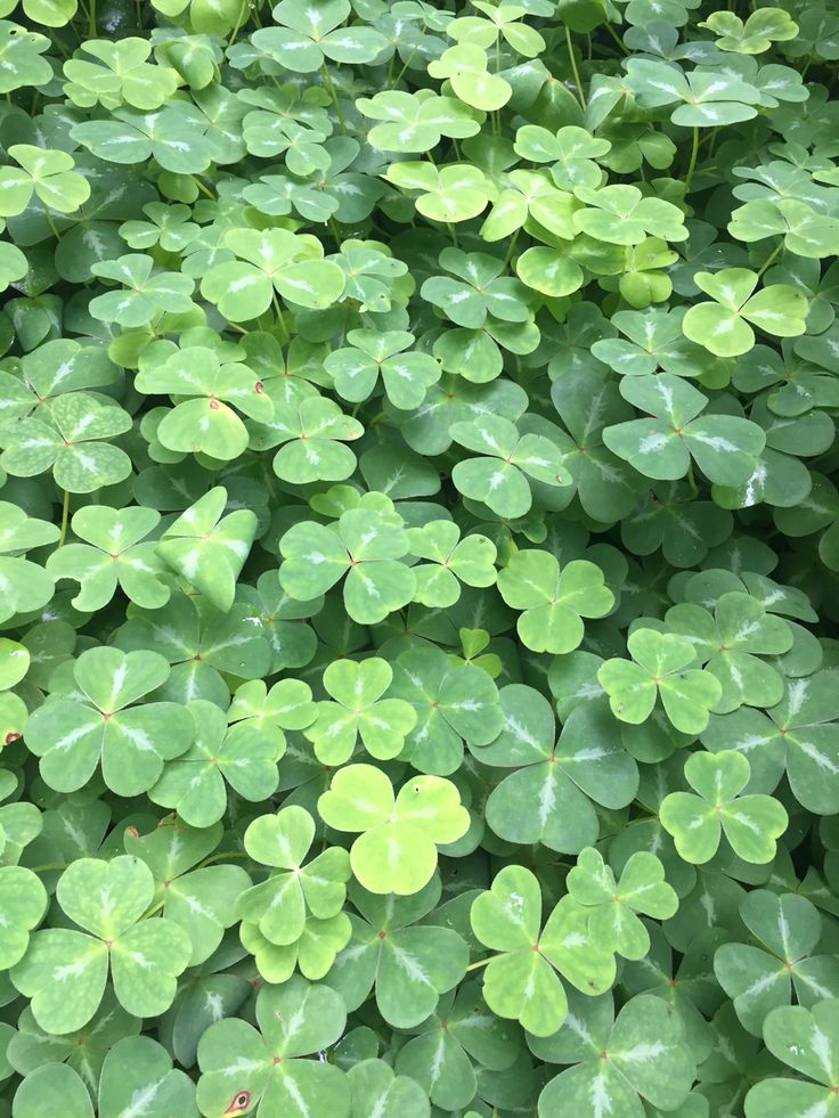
Which has the larger distance to the camera, the shamrock at <102, 947> or the thin green stem at <575, 71>? The thin green stem
How far is the shamrock at <102, 947> from the spot at <189, 107>? Round it. Roughly 32 cm
depth of the spot at <189, 107>
Round it. Roughly 43 cm
Based on this photo, what's the distance between the thin green stem at <575, 71> and the spot at <409, 629>? Round it. Roughly 26 cm
